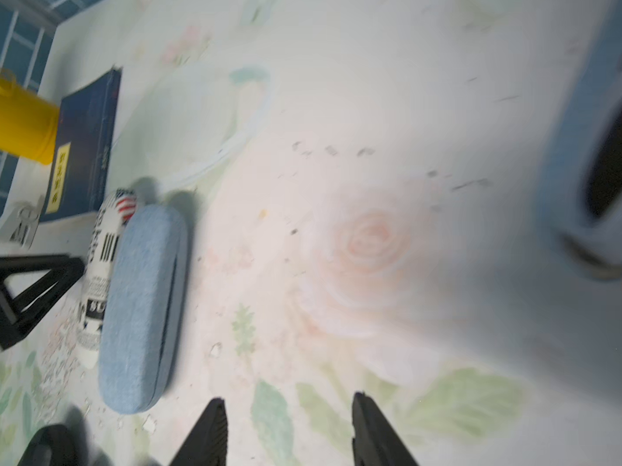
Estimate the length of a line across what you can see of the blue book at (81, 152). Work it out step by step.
Real span ~ 18.4 cm
Endpoints: (70, 216), (95, 81)
Apparent span = sqrt((95 - 70)**2 + (216 - 81)**2) = 137 px
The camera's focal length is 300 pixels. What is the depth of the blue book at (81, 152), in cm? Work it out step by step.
Depth = focal length * real span / apparent span = 300 * 18.4 / 137 = 40.3 cm
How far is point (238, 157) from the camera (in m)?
0.26
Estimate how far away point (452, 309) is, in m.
0.16
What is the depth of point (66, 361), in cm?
33.9
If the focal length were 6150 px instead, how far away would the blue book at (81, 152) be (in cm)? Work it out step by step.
Depth = focal length * real span / apparent span = 6150 * 18.4 / 137 = 826.0 cm
